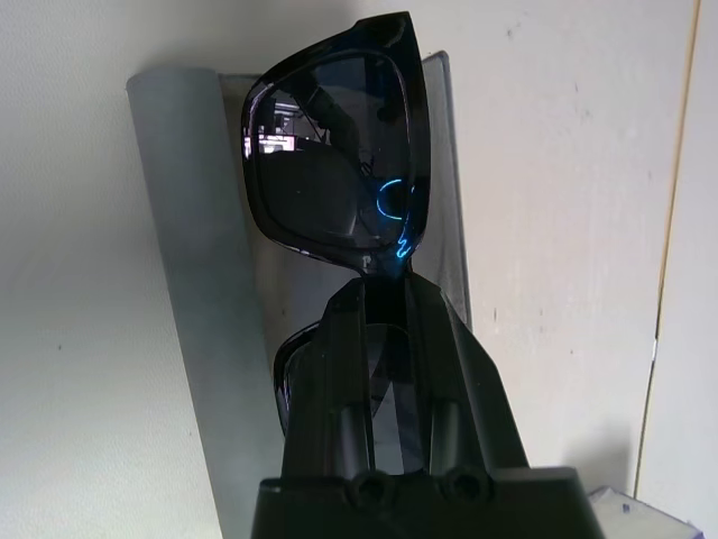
distance between the surface at (203, 19) and the surface at (202, 97)	2.5 cm.
camera-to-surface at (203, 19) distance	14.3 cm.
the surface at (449, 329) / the surface at (182, 17) distance	12.7 cm.
